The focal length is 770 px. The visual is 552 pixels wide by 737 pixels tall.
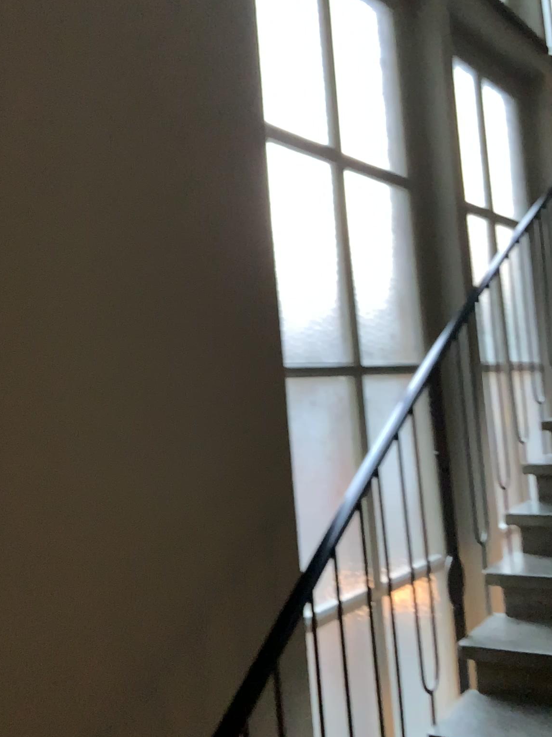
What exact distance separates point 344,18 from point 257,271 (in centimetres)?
169

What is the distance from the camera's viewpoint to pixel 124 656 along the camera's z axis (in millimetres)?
1737

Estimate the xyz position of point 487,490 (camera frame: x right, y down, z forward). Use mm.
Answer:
(940, 541, 3493)

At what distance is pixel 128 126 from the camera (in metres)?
1.88

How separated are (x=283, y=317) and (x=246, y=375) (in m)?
0.65

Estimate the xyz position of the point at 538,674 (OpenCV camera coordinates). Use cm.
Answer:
(79, 93, 241)

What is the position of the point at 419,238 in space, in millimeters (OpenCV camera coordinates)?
(687, -622, 3711)

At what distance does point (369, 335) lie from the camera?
339cm

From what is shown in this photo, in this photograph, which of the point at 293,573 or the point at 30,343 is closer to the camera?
the point at 30,343

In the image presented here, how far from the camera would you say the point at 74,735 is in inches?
63.5

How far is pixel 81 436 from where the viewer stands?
169 cm

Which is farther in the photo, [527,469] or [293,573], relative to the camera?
[527,469]

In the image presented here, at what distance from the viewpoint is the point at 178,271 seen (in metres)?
2.00

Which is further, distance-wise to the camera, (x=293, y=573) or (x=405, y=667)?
(x=405, y=667)

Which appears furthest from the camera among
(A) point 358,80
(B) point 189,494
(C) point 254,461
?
(A) point 358,80

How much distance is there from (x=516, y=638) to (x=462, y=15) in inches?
127

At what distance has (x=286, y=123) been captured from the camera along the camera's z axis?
3.03 metres

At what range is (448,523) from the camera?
354 cm

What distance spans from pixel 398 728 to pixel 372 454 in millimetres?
1501

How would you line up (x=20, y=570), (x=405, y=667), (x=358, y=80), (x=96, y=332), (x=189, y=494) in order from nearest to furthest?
(x=20, y=570), (x=96, y=332), (x=189, y=494), (x=405, y=667), (x=358, y=80)

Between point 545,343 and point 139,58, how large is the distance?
9.12ft

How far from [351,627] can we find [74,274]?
1668 mm

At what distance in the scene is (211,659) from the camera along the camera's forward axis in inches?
77.4
